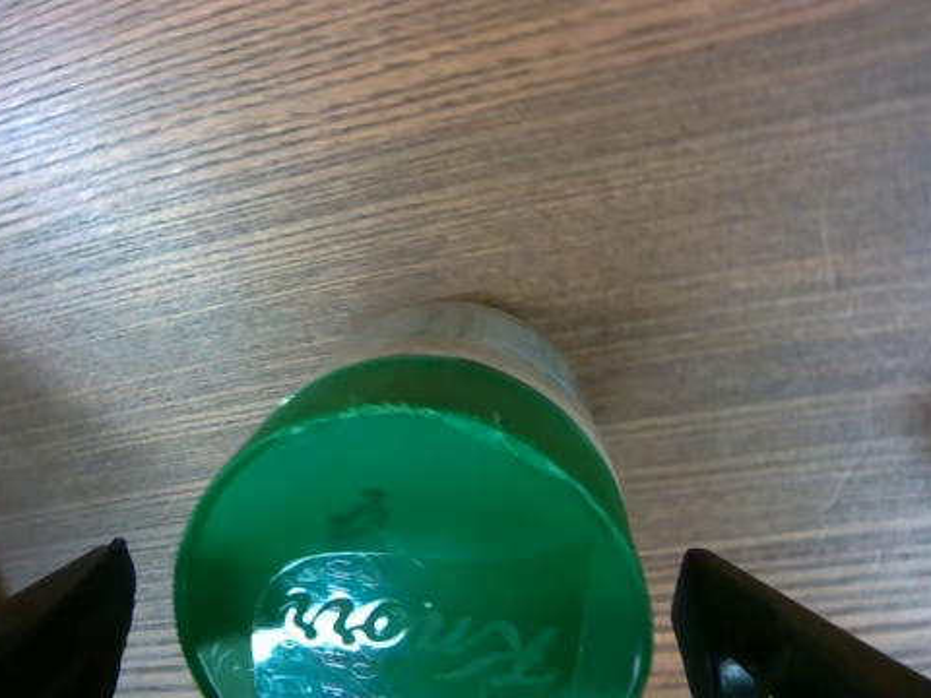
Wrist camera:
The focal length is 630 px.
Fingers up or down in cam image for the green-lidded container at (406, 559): up
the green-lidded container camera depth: 77 millimeters
